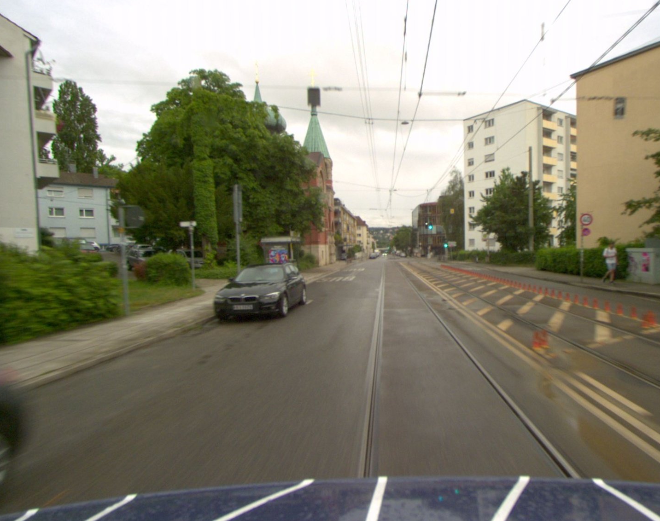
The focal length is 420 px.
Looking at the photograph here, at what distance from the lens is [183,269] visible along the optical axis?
2053cm

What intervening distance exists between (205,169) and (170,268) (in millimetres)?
8931

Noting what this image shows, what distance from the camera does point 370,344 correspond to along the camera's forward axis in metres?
7.79

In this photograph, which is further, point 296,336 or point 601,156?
point 601,156

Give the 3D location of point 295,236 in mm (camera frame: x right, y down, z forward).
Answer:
(-2617, -1915, 35551)

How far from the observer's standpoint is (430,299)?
14.1 metres

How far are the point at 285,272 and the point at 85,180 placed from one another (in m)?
62.5

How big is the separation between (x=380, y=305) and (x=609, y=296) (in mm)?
8384

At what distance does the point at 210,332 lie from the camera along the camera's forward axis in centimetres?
1053

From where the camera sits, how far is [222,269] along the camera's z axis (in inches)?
1070

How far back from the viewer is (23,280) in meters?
9.59

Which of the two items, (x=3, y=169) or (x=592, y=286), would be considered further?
(x=3, y=169)

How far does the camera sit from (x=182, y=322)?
11324mm

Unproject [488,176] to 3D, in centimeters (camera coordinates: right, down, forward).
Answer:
(2642, -1370, 6640)

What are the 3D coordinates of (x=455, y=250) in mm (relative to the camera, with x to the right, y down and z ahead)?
(21371, -1653, 68587)

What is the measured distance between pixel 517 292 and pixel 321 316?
26.1ft

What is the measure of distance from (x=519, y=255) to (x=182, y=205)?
93.9ft

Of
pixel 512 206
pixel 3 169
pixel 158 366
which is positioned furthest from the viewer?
pixel 512 206

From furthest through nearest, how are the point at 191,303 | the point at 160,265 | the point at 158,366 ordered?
the point at 160,265 > the point at 191,303 > the point at 158,366

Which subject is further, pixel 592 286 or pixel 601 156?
pixel 601 156

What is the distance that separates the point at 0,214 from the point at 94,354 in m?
23.7

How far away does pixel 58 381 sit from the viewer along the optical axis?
645 cm

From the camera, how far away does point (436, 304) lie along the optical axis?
12570 millimetres
